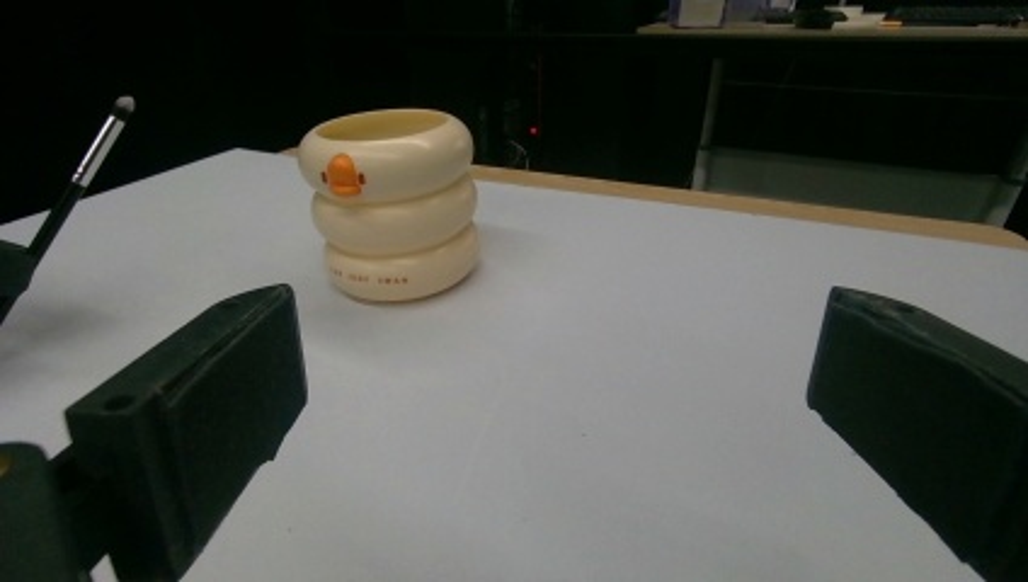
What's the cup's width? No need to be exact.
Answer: Approx. 0.10 m
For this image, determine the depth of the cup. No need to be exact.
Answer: Approx. 0.29 m
